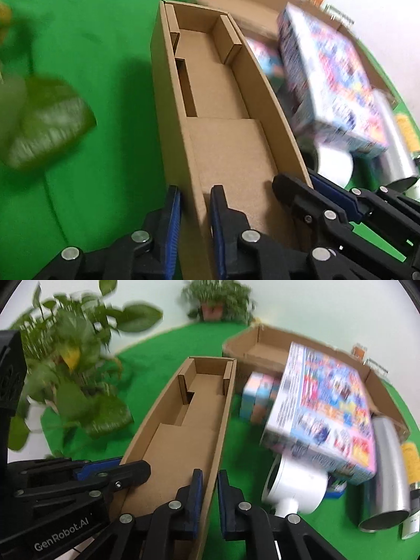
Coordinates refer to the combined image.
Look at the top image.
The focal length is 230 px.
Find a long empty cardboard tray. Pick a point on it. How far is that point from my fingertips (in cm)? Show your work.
Where the fingertips would meet: at (195, 189), depth ≈ 13.1 cm
Long empty cardboard tray: at (224, 111), depth ≈ 19.2 cm
Forward = object depth - fingertip depth = 19.2 - 13.1 = 6.1 cm
Right of the fingertips ≈ 2.4 cm
Down from the fingertips ≈ -5.0 cm
Distance = sqrt(forward^2 + right^2 + down^2) = sqrt(6.1^2 + 2.4^2 + (-5.0)^2) = 8.2 cm
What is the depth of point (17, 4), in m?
0.289
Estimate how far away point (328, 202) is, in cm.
10.3
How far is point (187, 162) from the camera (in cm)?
11.3
